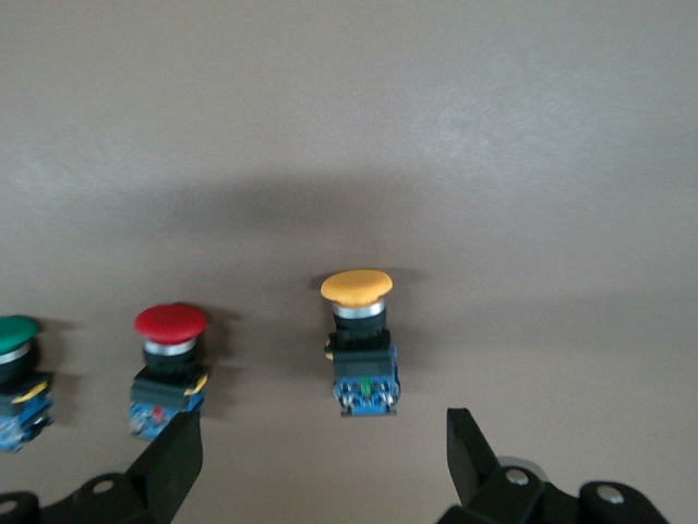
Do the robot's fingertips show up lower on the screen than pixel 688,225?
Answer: yes
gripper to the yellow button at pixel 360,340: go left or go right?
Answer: right
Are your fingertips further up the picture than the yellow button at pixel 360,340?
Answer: no
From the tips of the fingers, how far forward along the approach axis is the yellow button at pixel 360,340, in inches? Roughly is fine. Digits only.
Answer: 3
